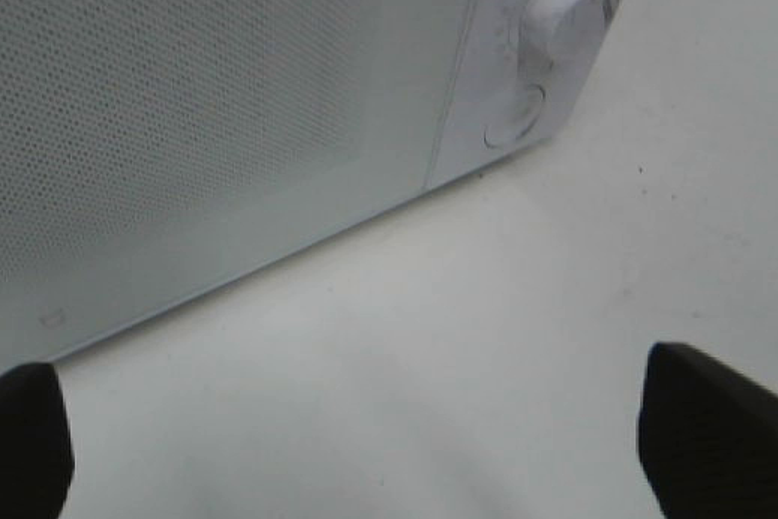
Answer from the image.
Question: What's the sideways correction so the jaws line up with the microwave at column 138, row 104?
A: left: 6.5 cm
B: right: 6.5 cm
Answer: A

Question: tcp to the microwave along the approach axis, how far
A: 25.7 cm
B: 12.7 cm
C: 51.8 cm
Answer: B

